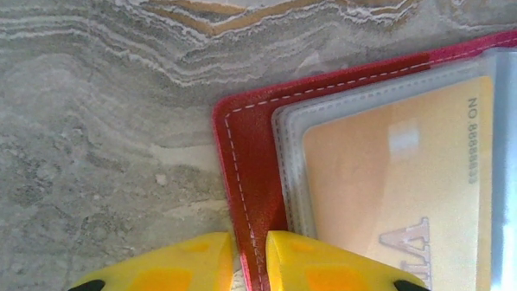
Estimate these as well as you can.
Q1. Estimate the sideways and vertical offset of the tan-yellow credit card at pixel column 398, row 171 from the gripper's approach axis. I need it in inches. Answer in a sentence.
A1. The sideways and vertical offset from the gripper's axis to the tan-yellow credit card at pixel column 398, row 171 is 1.5 inches right and 0.8 inches up.

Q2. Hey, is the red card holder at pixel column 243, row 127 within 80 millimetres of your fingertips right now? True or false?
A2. true

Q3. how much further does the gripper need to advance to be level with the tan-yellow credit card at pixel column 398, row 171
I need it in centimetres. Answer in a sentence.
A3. Projected onto the approach axis, the distance from the fingertips to the tan-yellow credit card at pixel column 398, row 171 comes to 0.6 centimetres.

